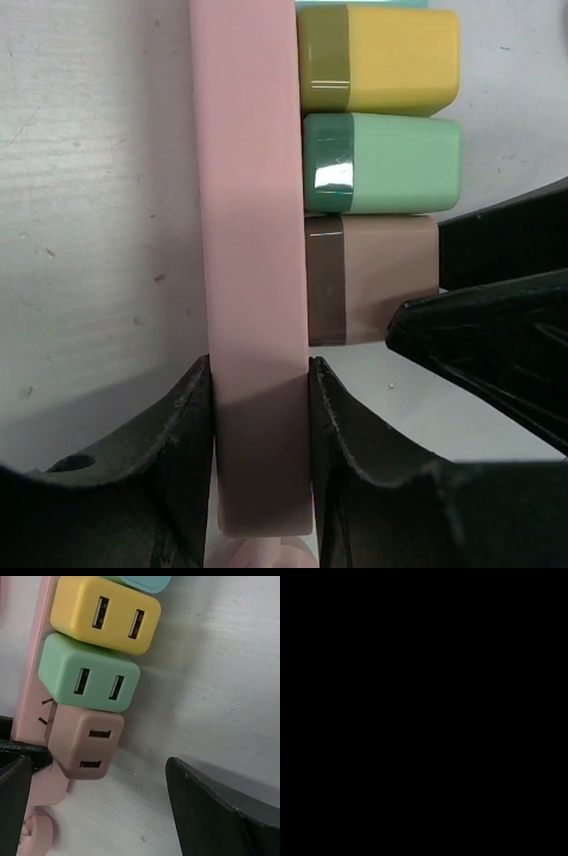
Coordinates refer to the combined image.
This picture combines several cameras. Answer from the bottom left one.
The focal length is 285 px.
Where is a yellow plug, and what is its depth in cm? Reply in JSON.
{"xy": [106, 617], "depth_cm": 11.8}
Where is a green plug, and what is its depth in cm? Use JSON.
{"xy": [92, 683], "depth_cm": 12.8}
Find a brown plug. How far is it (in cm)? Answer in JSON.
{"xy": [84, 742], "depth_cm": 13.8}
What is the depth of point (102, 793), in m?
0.201
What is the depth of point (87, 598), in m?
0.111
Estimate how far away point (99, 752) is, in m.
0.144
